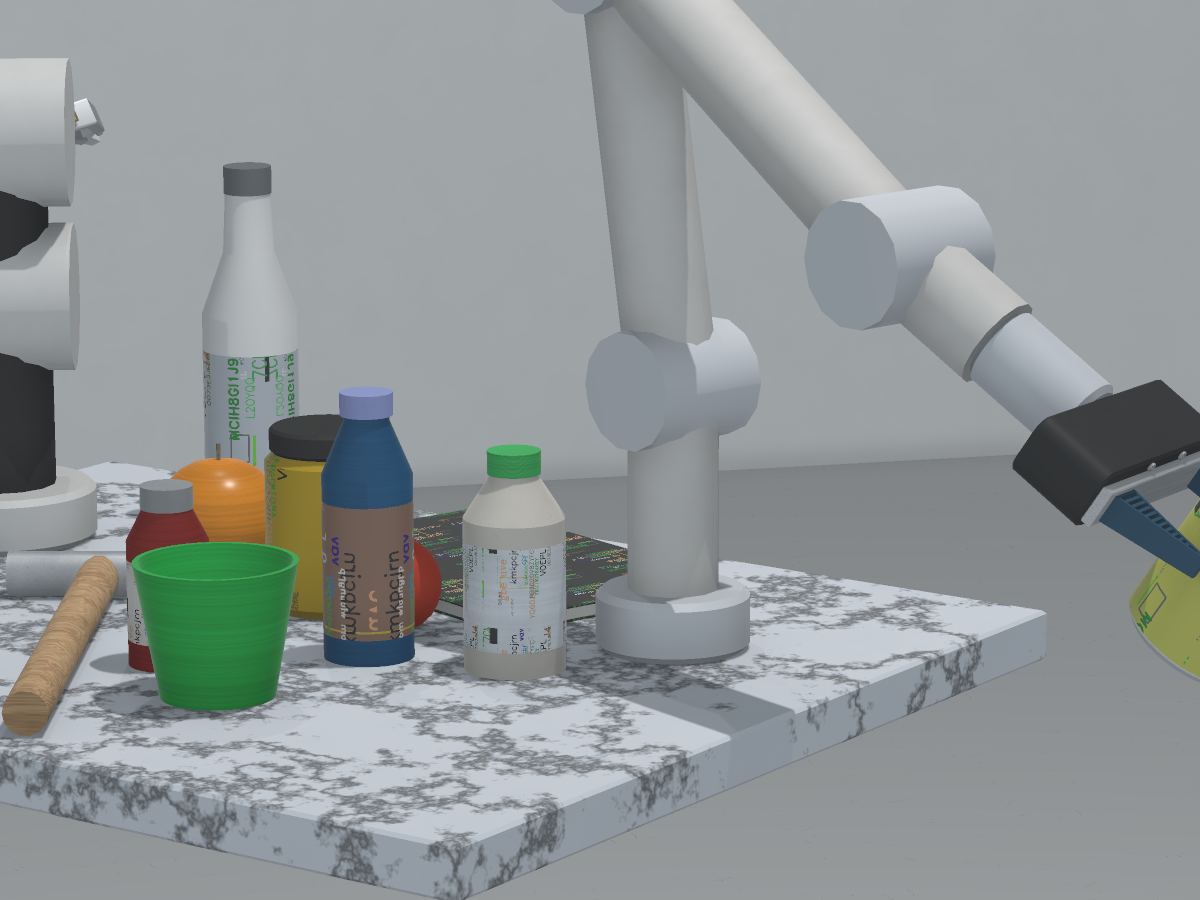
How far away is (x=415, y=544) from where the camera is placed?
2638 mm

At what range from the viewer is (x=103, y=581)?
8.790 ft

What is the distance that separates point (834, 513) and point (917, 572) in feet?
1.14

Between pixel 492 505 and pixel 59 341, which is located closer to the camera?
pixel 492 505

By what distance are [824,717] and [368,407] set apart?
307mm

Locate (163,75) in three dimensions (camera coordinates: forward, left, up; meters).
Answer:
(6.126, 0.582, 0.500)

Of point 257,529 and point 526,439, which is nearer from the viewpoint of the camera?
point 257,529

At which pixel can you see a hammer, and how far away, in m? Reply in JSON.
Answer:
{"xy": [66, 627], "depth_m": 2.560}

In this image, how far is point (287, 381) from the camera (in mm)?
2877

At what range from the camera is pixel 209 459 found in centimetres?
277.9

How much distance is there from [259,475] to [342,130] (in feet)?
11.35

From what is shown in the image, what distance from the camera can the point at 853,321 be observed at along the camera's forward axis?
2354 mm

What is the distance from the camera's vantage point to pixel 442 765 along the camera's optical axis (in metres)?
2.38

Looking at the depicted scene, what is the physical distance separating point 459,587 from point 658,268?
0.889 feet

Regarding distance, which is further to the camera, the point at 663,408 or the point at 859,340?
the point at 859,340

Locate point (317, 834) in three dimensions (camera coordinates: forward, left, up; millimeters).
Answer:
(2289, 141, -192)

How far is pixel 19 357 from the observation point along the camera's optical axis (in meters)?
2.83

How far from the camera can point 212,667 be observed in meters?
2.47
